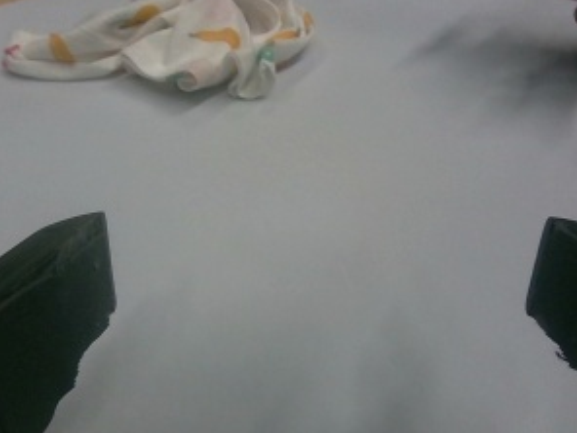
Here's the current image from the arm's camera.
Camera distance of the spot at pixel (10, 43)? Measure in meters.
It's roughly 0.290 m from the lens.
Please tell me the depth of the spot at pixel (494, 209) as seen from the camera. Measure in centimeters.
About 21.5 cm.
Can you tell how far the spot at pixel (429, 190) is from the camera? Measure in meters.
Around 0.222 m.
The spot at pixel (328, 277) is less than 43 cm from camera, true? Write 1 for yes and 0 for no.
1
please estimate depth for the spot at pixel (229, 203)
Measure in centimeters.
It's about 20.8 cm away.
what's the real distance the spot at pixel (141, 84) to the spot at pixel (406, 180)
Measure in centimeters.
It comes to 18.7 cm.
